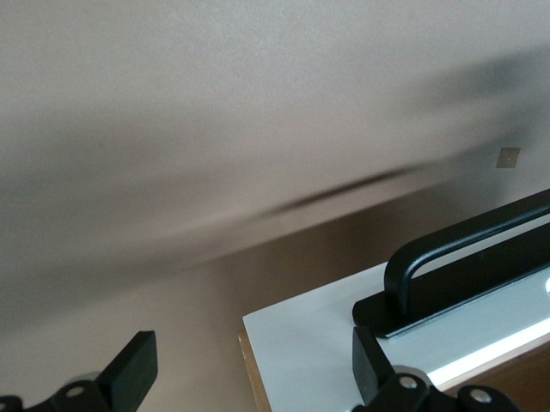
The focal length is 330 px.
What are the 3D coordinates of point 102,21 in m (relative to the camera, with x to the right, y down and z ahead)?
(-0.114, -0.122, 0.214)

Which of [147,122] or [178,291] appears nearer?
[147,122]

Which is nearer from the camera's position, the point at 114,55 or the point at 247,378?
the point at 114,55

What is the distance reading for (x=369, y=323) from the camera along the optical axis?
0.186m

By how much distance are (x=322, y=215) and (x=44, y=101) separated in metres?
0.235

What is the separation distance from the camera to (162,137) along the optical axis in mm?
251

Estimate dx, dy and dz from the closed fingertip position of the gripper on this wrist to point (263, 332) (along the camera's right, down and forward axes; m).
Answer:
(0.001, 0.015, 0.043)

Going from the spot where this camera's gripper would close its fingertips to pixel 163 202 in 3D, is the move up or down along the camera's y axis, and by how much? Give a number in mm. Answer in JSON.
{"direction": "up", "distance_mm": 68}

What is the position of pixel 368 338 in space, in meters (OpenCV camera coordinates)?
(0.037, 0.053, 0.137)

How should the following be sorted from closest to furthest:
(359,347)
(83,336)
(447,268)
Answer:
(359,347), (447,268), (83,336)

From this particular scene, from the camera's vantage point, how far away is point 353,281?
22.7cm

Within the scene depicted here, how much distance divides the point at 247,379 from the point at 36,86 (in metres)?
0.335

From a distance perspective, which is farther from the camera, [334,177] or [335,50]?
[334,177]

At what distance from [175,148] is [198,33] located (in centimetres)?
8.4

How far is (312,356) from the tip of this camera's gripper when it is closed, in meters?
0.045

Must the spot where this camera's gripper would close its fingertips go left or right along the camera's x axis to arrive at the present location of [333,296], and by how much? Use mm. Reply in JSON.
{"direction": "right", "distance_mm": 47}

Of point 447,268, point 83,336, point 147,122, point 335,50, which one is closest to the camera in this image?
point 447,268

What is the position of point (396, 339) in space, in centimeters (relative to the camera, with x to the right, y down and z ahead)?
(6.4, 7.0, 17.9)

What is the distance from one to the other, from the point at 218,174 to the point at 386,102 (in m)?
0.163

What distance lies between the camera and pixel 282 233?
0.313 meters

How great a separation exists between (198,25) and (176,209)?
0.453 feet

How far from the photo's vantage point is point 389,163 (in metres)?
0.323

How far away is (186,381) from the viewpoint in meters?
0.342

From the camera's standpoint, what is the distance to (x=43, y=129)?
22.5cm

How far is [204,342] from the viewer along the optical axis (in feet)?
1.086

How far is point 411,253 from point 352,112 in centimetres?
16.0

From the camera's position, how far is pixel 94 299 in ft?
0.918
